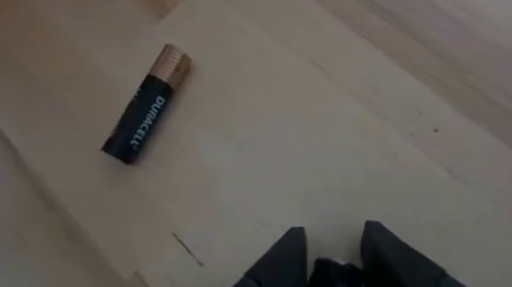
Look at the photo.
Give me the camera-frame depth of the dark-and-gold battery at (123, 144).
~11.9 cm
